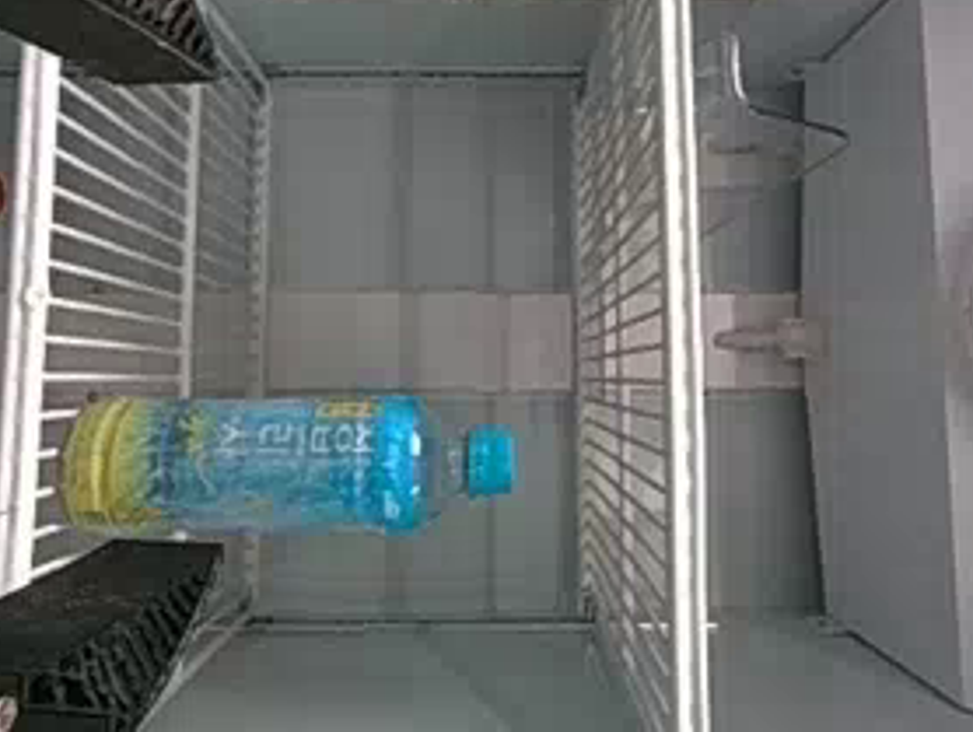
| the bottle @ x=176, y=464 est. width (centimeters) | 6.0 |
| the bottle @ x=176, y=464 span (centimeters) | 20.5 |
